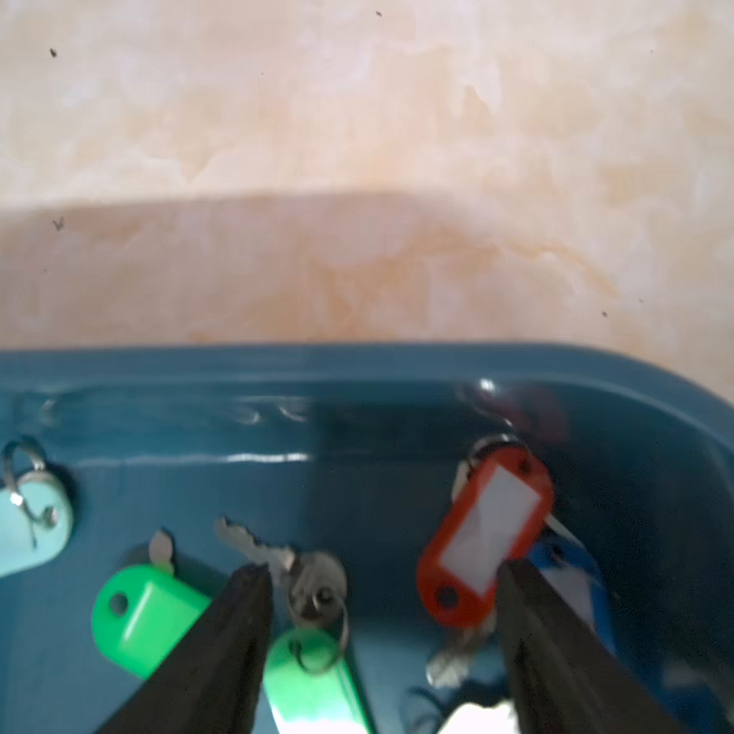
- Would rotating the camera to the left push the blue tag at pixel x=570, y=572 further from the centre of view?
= yes
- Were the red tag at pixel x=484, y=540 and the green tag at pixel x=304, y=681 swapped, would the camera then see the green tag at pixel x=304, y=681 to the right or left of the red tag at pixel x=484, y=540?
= right
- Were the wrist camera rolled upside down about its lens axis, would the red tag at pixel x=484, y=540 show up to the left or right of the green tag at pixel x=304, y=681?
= left
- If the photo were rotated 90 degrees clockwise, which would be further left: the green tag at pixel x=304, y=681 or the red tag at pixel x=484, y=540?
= the green tag
